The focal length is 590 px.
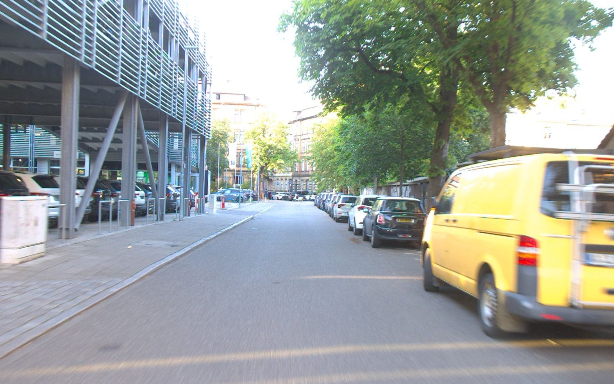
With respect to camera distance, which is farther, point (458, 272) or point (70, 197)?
point (70, 197)

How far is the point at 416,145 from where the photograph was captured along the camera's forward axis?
33022 mm

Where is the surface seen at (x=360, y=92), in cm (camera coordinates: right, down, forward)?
(209, -372, 2320)

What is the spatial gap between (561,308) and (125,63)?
16945 mm

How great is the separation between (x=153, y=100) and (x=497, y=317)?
21275 mm

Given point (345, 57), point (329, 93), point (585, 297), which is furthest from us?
point (329, 93)

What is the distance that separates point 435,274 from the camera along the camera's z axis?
363 inches

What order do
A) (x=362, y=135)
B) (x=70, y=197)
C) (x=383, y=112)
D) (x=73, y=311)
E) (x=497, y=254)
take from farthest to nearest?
(x=362, y=135)
(x=383, y=112)
(x=70, y=197)
(x=73, y=311)
(x=497, y=254)

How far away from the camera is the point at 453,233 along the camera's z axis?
322 inches

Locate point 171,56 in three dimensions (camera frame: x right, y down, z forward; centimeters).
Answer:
(-583, -553, 2543)

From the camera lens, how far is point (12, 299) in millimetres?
7928

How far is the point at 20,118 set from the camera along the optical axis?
1406 inches

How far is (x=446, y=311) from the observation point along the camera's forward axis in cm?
776

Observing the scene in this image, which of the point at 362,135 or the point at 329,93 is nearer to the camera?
the point at 329,93

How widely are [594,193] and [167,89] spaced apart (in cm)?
2111

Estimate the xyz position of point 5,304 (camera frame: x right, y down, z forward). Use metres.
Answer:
(-3.83, 1.36, 7.55)

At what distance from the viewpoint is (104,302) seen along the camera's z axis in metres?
8.16

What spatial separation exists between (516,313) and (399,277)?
4682 mm

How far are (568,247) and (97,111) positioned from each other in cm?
2858

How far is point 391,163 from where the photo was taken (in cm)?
3399

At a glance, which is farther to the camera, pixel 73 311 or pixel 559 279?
pixel 73 311

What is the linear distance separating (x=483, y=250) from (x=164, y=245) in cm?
1007

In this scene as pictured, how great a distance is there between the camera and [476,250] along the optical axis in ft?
23.5
